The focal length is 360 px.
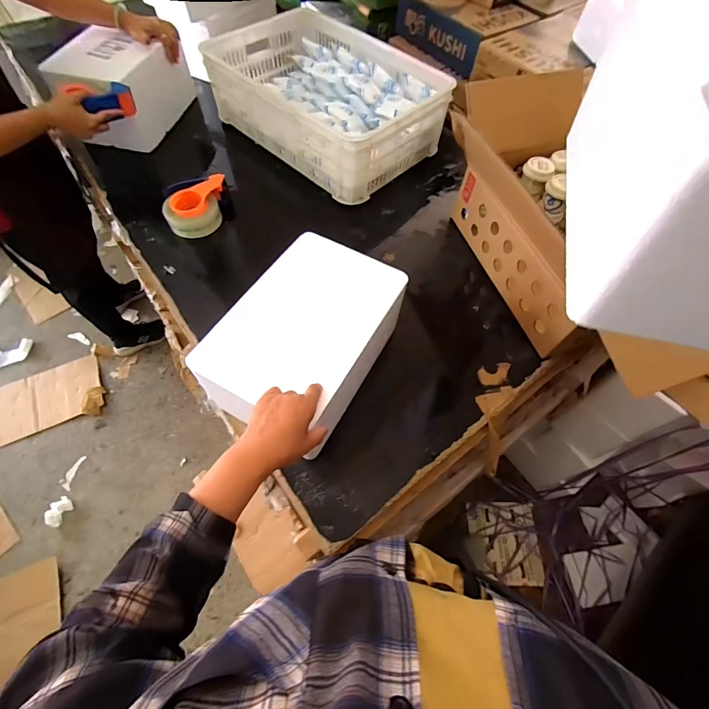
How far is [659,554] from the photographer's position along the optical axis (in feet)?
3.847

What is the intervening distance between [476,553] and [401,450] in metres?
0.897

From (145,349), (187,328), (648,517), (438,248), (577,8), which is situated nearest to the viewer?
(187,328)

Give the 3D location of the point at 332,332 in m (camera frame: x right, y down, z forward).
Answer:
(-0.037, -0.037, 0.588)

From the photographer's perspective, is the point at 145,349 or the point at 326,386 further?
the point at 145,349

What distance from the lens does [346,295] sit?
62.1 cm

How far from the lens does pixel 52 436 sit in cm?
139.8

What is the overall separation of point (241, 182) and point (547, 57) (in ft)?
3.420

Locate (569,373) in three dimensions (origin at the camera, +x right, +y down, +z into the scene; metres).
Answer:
(0.524, 0.047, 0.871)

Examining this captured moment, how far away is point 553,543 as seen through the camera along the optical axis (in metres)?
1.291

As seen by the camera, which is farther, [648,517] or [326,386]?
[648,517]

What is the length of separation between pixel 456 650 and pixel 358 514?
383mm

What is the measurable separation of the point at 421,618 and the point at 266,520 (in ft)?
3.837

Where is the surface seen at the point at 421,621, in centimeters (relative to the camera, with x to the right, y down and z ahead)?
(4.7, 18.5, 24.8)

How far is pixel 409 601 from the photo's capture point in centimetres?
26.1

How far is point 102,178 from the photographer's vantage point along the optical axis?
1092 mm

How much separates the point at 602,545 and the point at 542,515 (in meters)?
0.218

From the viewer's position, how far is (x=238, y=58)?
3.358ft

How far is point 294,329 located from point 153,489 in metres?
1.130

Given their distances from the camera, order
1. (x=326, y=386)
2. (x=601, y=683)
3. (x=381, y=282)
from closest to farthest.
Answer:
1. (x=601, y=683)
2. (x=326, y=386)
3. (x=381, y=282)

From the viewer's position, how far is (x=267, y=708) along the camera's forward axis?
0.187 meters

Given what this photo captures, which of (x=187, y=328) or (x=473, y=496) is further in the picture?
(x=473, y=496)

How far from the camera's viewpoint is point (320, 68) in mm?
1023
